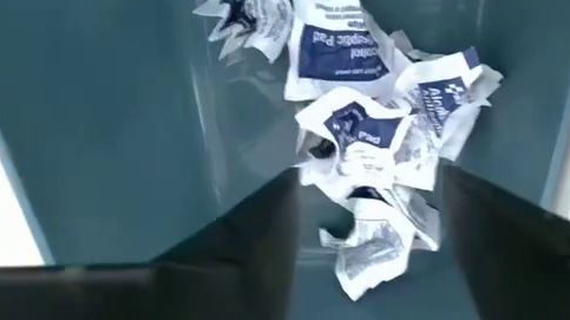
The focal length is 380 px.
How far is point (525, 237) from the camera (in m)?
0.065
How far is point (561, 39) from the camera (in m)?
0.110
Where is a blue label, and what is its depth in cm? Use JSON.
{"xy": [338, 51], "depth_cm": 12.5}
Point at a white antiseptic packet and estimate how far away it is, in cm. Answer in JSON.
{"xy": [365, 126], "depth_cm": 12.9}
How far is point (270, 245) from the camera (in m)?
0.073
